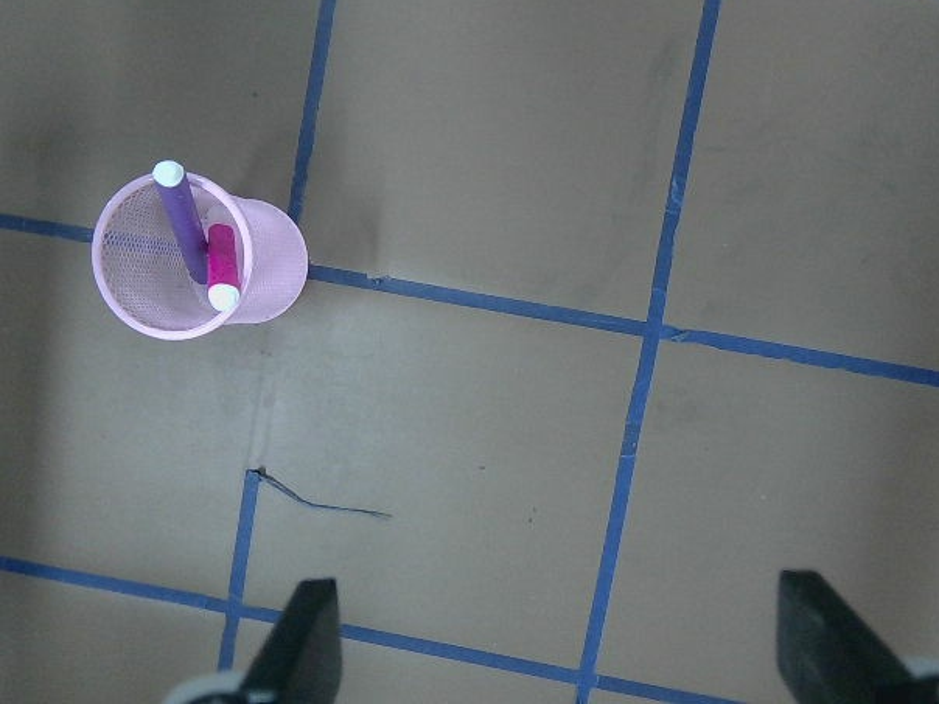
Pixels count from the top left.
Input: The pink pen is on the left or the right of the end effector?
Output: Compared with the jaws, the pink pen is off to the left.
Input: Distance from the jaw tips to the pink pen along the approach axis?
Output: Looking down the gripper's axis, the fingertips are behind the pink pen by 244mm.
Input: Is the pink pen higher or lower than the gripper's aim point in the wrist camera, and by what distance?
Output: According to the wrist camera, the pink pen sits relative to the claw's center line at 70mm up.
